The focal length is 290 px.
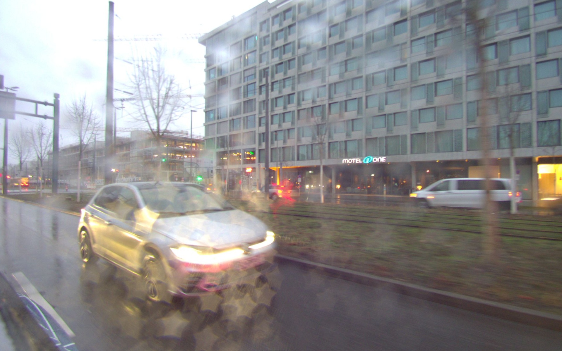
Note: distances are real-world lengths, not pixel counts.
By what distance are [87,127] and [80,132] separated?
20.8 inches

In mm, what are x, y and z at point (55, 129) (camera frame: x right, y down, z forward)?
(-15686, -3125, 20713)

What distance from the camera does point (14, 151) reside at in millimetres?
30995

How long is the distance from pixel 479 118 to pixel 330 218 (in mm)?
28975

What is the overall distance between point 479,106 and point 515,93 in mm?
21296

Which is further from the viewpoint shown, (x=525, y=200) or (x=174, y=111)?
(x=525, y=200)

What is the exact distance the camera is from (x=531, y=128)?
28.2 m

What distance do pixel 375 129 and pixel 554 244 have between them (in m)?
33.9

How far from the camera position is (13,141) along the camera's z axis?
3055 cm

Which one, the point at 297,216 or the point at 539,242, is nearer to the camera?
the point at 539,242

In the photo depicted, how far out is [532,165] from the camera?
29499 mm

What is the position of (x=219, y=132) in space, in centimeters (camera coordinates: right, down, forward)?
(-1251, -882, 6334)

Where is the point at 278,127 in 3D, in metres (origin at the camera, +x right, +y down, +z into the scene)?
(0.34, -7.74, 49.38)

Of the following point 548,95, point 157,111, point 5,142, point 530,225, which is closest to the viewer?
point 530,225

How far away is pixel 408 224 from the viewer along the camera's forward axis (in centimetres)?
889

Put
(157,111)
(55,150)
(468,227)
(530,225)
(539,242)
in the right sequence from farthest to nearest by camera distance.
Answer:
(55,150)
(157,111)
(530,225)
(468,227)
(539,242)

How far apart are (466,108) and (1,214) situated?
78.1 metres

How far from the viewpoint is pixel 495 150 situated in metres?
29.7

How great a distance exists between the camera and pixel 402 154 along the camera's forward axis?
35828 mm

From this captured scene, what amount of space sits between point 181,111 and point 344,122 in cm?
3307

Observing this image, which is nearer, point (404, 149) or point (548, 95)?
point (548, 95)

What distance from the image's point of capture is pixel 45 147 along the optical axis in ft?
80.1

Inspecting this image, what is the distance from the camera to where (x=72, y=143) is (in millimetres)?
17876
